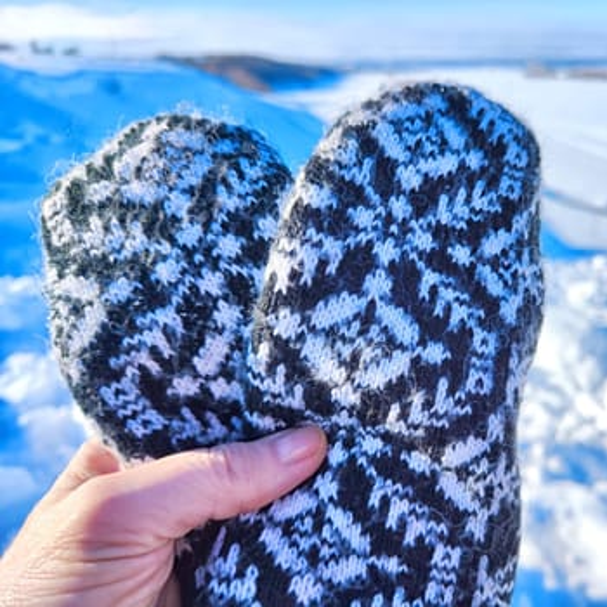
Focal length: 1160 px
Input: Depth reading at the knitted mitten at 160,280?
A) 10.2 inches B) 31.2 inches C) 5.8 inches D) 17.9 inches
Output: D
